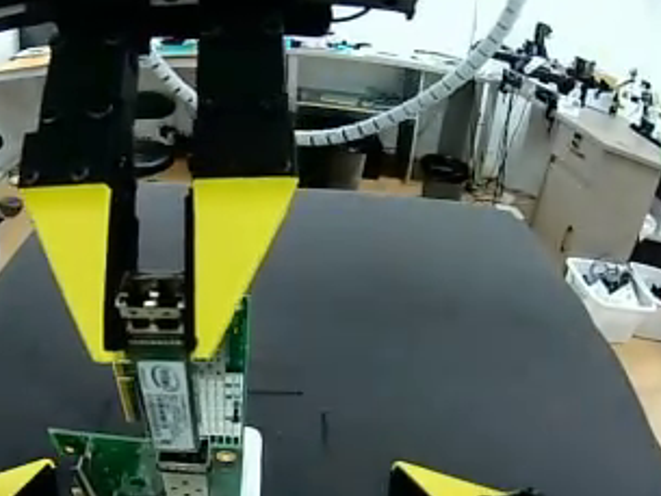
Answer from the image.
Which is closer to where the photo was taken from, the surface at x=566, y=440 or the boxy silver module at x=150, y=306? It's the boxy silver module at x=150, y=306.
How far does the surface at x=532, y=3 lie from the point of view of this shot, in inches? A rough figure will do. Roughly 97 inches from the viewpoint.
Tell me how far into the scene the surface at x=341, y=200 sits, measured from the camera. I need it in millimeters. About 633 millimeters.
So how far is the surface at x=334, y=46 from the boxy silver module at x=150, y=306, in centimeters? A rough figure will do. Around 254 centimeters, point to point.
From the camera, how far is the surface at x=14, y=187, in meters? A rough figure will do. Looks like 2.20 meters.
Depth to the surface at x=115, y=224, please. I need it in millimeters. Maybe 96 millimeters.
